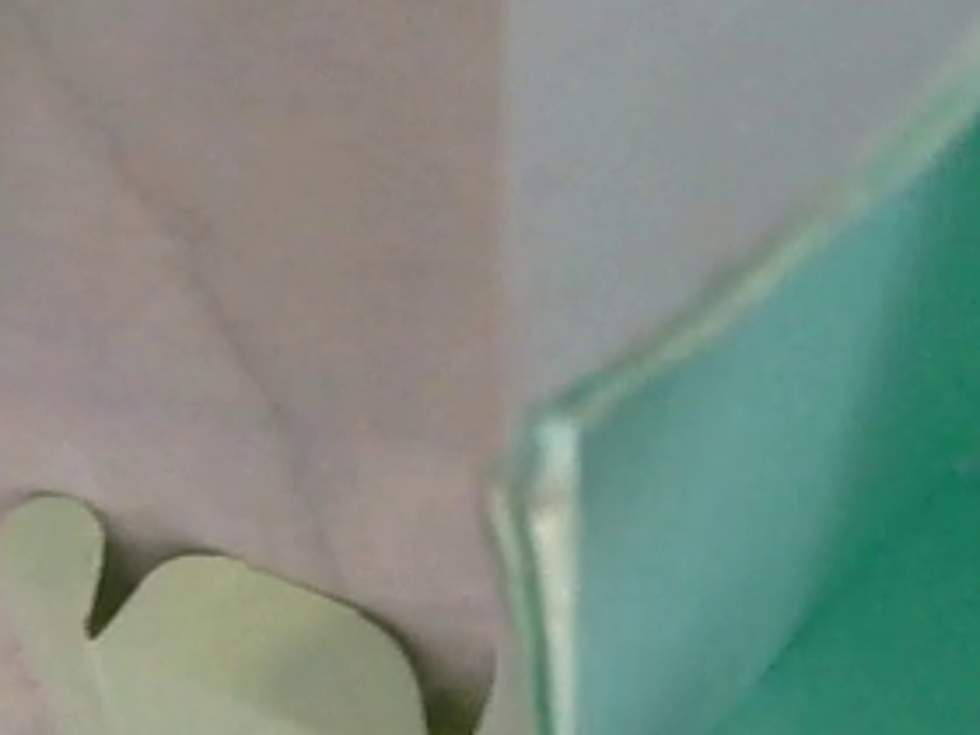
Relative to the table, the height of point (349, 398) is 0 millimeters.
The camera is 155 millimeters above the table.
